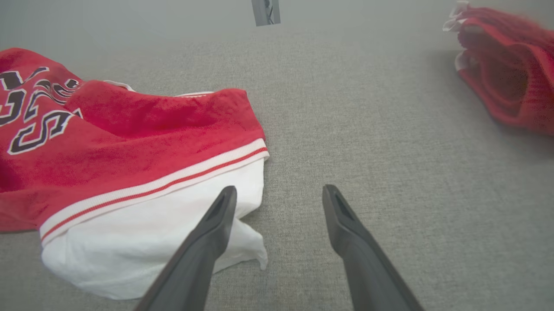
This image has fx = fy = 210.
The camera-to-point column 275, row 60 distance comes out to 24.6cm.
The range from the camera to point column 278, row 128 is 18.0cm.
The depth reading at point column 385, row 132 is 16.6cm.
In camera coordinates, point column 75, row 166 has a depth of 15.2cm.
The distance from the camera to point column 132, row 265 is 12.0cm.
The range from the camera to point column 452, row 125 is 16.5cm.
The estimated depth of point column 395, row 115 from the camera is 17.6cm.
